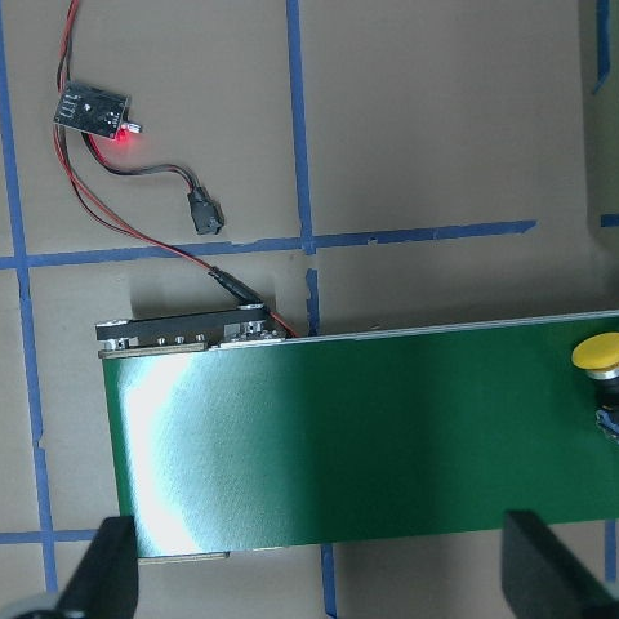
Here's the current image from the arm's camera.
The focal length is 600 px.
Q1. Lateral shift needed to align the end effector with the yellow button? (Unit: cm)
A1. right by 21.6 cm

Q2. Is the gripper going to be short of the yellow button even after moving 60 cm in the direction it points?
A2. no

